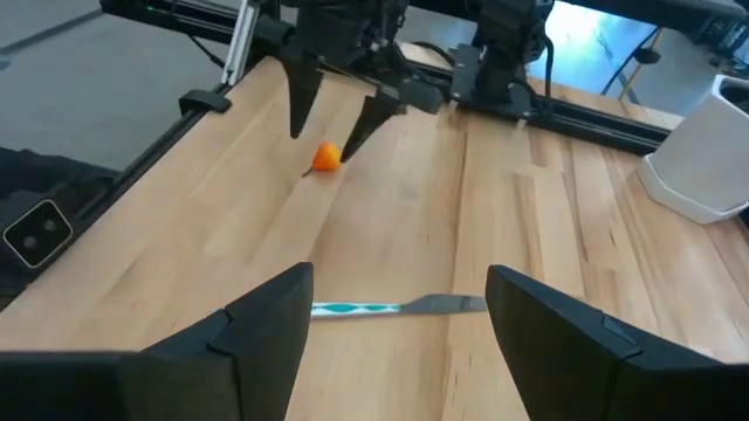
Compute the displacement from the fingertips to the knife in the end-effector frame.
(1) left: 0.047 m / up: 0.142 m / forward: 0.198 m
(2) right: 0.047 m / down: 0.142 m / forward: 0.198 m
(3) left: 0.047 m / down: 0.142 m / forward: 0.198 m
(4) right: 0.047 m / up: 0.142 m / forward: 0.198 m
2
